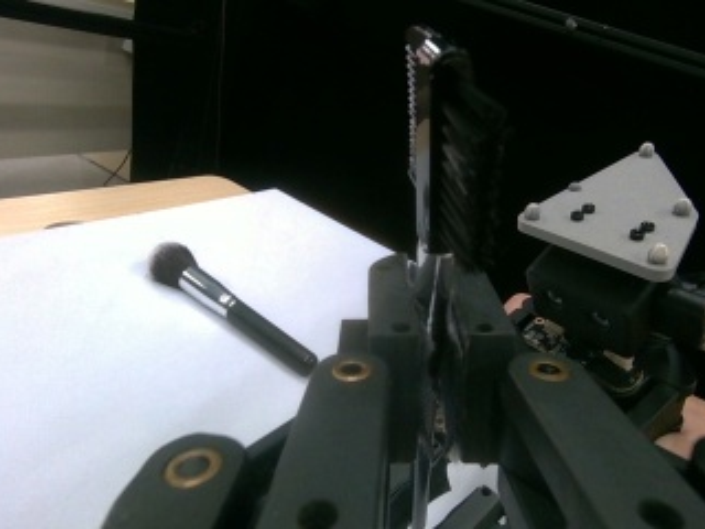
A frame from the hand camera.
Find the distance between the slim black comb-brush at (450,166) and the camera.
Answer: 81 mm.
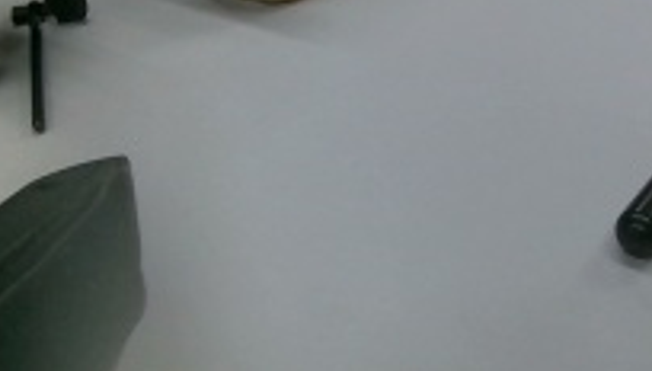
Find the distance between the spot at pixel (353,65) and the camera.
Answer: 354 mm.
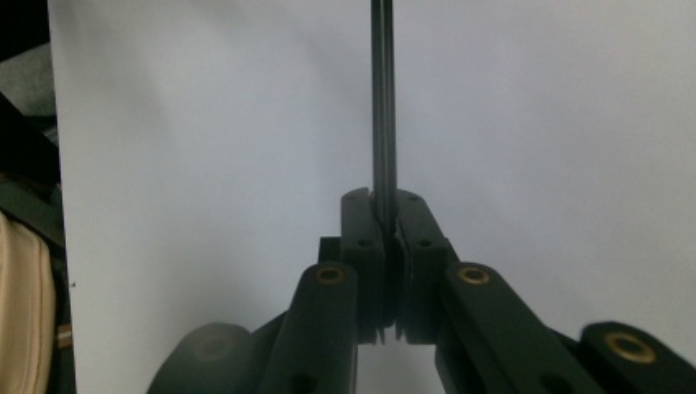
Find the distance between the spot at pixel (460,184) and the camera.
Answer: 158 mm.
